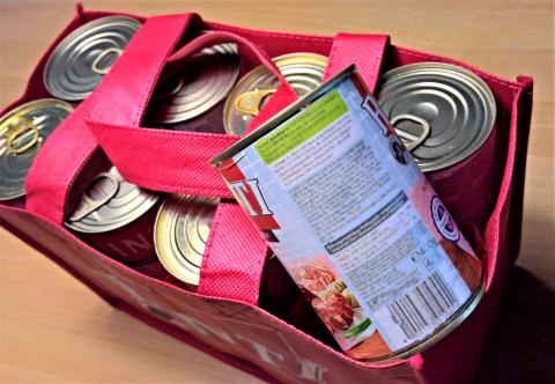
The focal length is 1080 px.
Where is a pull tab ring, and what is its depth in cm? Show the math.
Pixel: (95, 202)
Edge pixels: (69, 221), (116, 178)
Size in the image = √((116 - 69)² + (221 - 178)²) = 64 px
True size ≈ 3.6 cm
Depth = focal length · true size / size in the image = 1080 · 3.6 / 64 = 60.8 cm
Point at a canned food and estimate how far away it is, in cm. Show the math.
Pixel: (355, 221)
Edge pixels: (281, 112), (436, 339)
Size in the image = √((436 - 281)² + (339 - 112)²) = 275 px
True size ≈ 12.9 cm
Depth = focal length · true size / size in the image = 1080 · 12.9 / 275 = 50.7 cm
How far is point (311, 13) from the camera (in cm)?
81.1
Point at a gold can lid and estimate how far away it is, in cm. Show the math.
Pixel: (267, 85)
Edge pixels: (223, 117), (323, 56)
Size in the image = √((323 - 223)² + (117 - 56)²) = 117 px
True size ≈ 6.5 cm
Depth = focal length · true size / size in the image = 1080 · 6.5 / 117 = 60.0 cm
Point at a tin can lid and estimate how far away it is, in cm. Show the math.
Pixel: (438, 110)
Edge pixels: (383, 75), (485, 141)
Size in the image = √((485 - 383)² + (141 - 75)²) = 121 px
True size ≈ 6.3 cm
Depth = focal length · true size / size in the image = 1080 · 6.3 / 121 = 56.2 cm
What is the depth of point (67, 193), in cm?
61.2
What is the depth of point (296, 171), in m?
0.49
